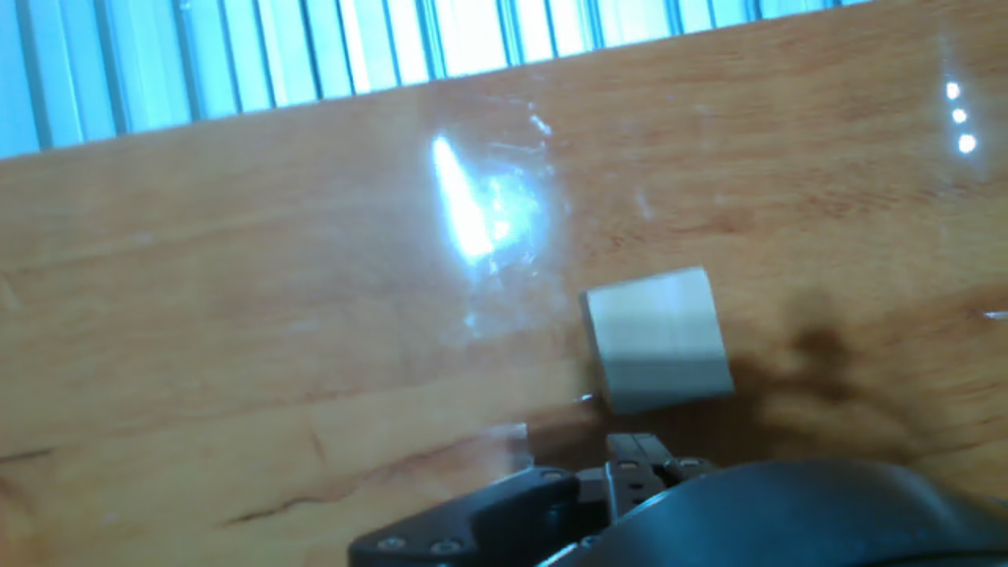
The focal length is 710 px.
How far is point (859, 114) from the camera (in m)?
0.40
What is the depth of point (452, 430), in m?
0.40
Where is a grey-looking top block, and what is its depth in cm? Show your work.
Pixel: (652, 315)
Edges: (644, 279), (670, 404)
Size in the image = √((670 - 644)² + (404 - 279)²) = 128 px
Actual size ≈ 6.1 cm
Depth = focal length × actual size / size in the image = 710 × 6.1 / 128 = 33.8 cm
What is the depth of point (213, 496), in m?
0.41
